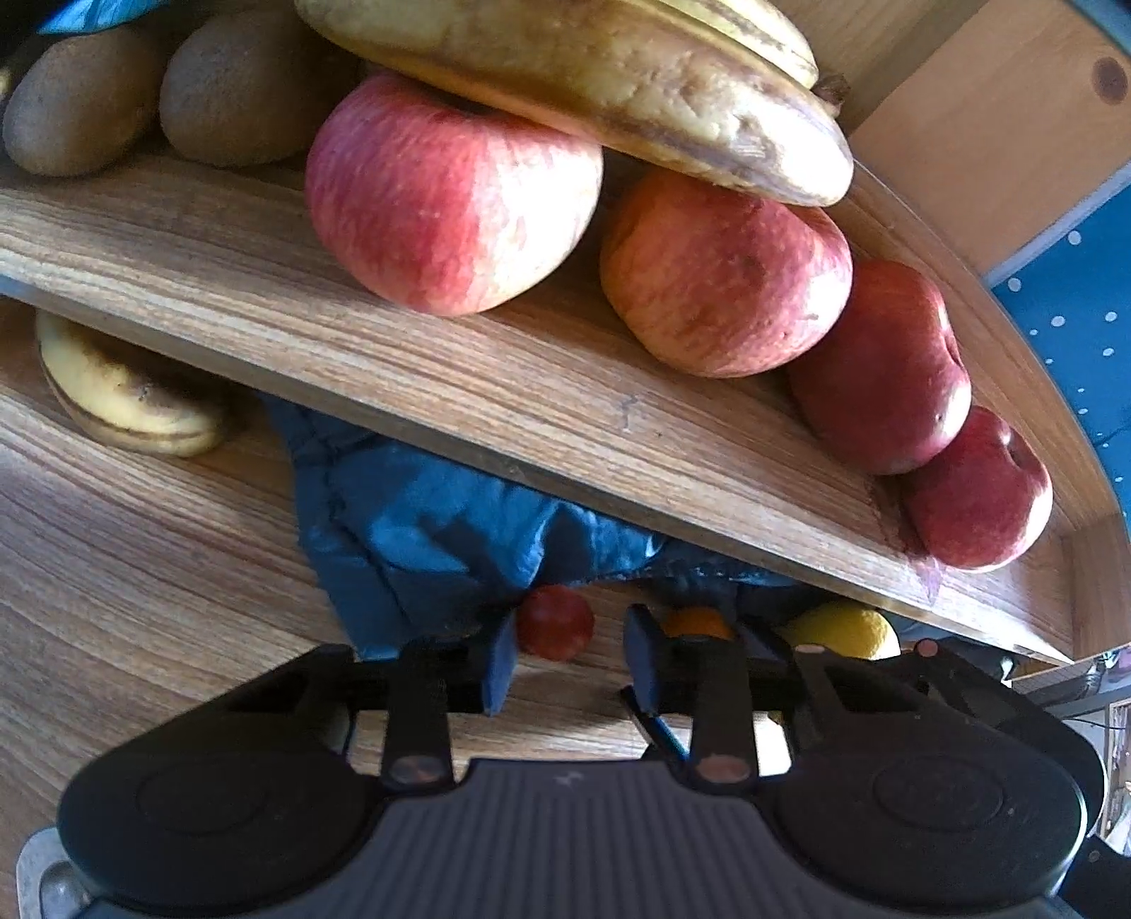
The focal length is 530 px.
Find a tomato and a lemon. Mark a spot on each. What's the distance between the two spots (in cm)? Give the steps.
Tomato: pixel (555, 620), depth ~ 15.4 cm
Lemon: pixel (846, 626), depth ~ 16.8 cm
Difference across the image ~ 10.5 cm
Depth difference = 16.8 - 15.4 = 1.4 cm
Total distance = sqrt(difference across the image**2 + depth difference**2) = sqrt(10.5**2 + 1.4**2) = 10.6 cm
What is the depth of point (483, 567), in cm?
14.4
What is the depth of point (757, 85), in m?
0.062
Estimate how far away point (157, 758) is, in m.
0.048
